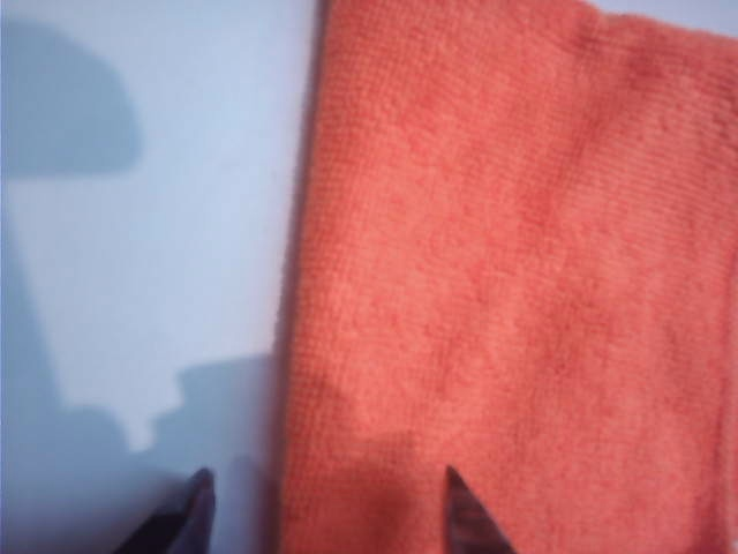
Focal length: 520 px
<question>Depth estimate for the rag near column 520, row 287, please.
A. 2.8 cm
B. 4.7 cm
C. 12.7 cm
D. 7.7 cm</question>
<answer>C.</answer>
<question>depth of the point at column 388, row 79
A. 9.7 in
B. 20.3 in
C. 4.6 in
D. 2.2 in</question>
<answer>C.</answer>
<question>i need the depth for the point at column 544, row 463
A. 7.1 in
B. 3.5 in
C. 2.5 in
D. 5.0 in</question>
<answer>D.</answer>
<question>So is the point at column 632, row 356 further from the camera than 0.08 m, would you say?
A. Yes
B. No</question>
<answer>A.</answer>
